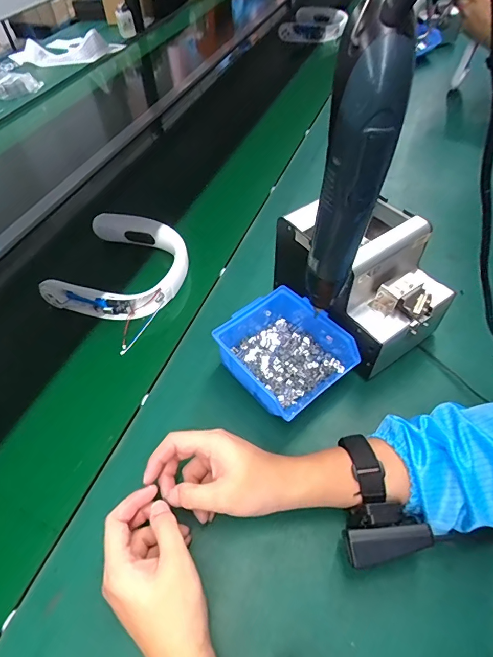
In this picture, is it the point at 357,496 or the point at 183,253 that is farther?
the point at 183,253

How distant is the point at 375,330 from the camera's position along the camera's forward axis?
49.9cm

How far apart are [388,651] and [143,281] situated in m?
0.610

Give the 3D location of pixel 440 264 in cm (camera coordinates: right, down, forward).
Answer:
(30.3, -10.5, 65.3)

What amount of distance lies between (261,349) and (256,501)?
0.201 meters

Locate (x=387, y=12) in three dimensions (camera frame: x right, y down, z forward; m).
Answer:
(0.062, -0.140, 0.173)

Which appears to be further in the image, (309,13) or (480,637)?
(309,13)

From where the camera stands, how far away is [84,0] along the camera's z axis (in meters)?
1.769

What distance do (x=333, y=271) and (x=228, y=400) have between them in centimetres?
25.3

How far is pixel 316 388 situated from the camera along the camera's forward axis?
48.0 centimetres

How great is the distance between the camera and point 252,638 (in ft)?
1.184

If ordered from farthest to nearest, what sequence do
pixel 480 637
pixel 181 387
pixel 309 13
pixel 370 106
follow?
pixel 309 13 → pixel 181 387 → pixel 480 637 → pixel 370 106

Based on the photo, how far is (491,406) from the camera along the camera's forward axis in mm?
410

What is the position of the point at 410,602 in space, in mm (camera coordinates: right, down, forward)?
(141, 236, 378)

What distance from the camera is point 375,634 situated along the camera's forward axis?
0.366 meters

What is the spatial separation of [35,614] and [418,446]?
38.1 centimetres

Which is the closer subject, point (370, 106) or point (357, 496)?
point (370, 106)

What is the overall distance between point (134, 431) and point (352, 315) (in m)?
0.299

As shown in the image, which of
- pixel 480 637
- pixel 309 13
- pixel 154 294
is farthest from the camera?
pixel 309 13

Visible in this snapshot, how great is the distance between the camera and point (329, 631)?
36.6 centimetres

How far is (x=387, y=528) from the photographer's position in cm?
36.0

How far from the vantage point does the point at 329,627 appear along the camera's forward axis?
1.206ft

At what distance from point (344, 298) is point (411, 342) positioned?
107 millimetres
